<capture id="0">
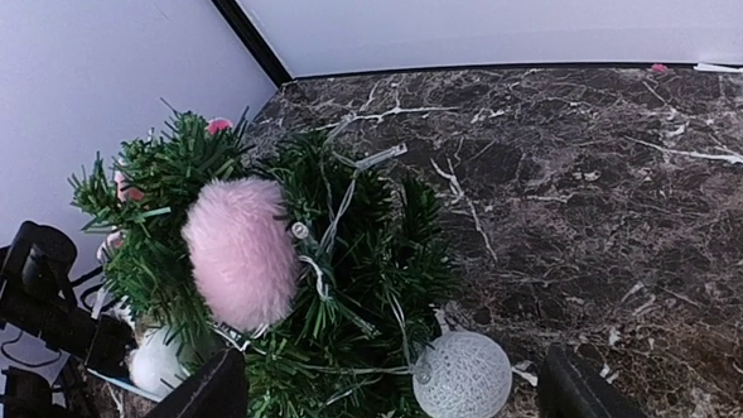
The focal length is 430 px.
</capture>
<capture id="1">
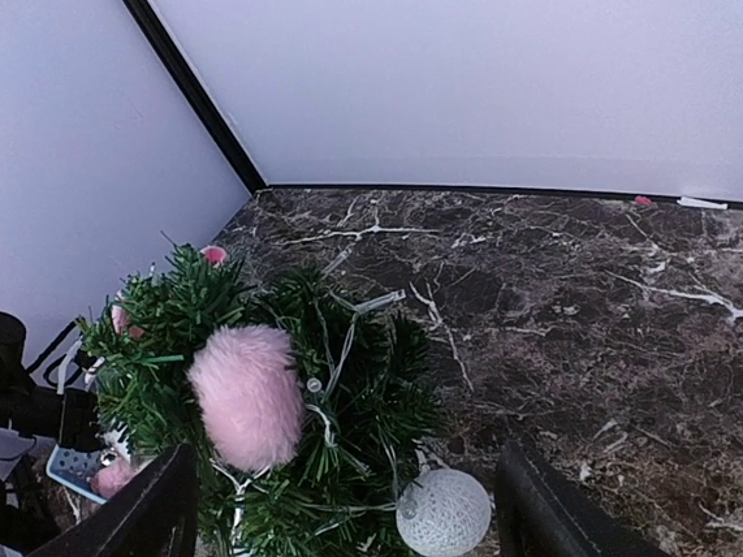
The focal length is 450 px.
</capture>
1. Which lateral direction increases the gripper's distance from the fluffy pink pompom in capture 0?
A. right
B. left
A
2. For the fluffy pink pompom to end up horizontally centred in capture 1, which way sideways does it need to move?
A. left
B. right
B
